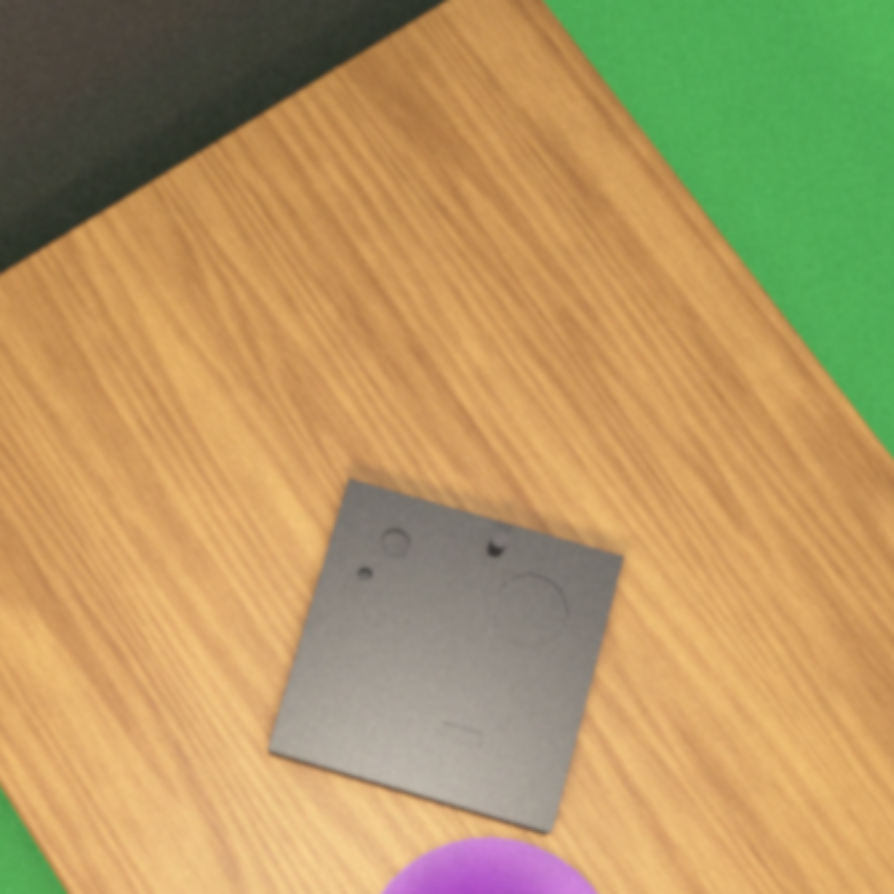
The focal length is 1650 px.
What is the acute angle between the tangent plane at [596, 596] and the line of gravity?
about 90 degrees
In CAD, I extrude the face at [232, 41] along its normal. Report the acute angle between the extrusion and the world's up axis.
about 90 degrees
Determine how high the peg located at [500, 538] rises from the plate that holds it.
about 35 millimeters
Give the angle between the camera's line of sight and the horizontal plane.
about 74 degrees
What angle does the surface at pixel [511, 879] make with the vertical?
about 73 degrees
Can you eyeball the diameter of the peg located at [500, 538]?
about 11 millimeters
